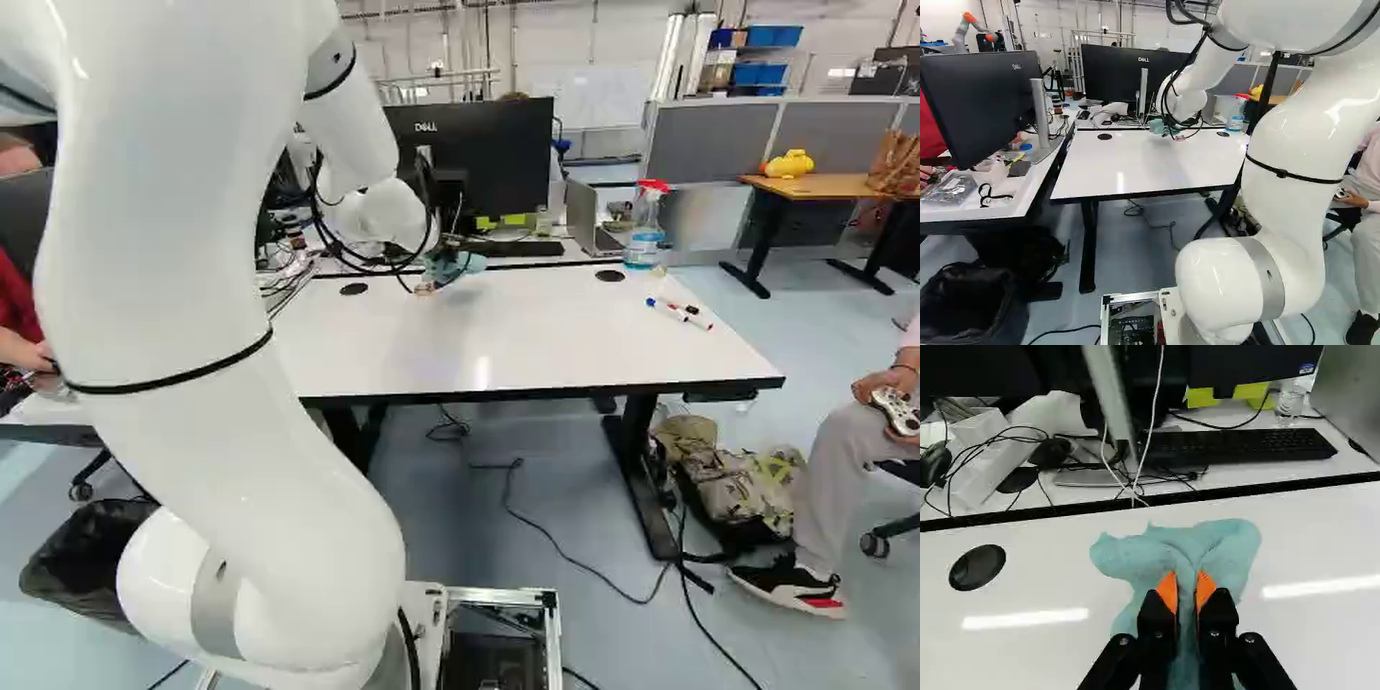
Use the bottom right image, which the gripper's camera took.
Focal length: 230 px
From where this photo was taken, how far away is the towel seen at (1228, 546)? 16.9 centimeters
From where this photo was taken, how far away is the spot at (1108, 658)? 11.1 centimeters
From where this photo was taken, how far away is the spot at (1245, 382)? 45.9 centimeters
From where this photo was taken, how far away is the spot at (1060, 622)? 32.3 centimeters
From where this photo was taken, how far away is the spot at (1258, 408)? 65.3 centimeters
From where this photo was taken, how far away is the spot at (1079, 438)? 61.2 centimeters
